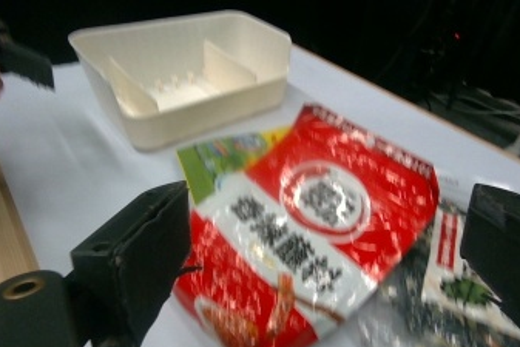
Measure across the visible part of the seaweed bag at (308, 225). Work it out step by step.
Actual span: about 20.5 cm
Edges: (207, 327), (391, 143)
Span in the image = sqrt((391 - 207)^2 + (327 - 143)^2) = 260 px
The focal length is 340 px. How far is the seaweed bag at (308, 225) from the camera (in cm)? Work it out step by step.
Distance from the camera = focal length * actual span / span in the image = 340 * 20.5 / 260 = 26.8 cm
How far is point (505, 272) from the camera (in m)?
0.07
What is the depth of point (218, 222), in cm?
27.6
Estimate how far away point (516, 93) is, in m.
1.89
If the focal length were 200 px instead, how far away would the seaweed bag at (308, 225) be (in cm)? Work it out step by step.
Distance from the camera = focal length * actual span / span in the image = 200 * 20.5 / 260 = 15.8 cm
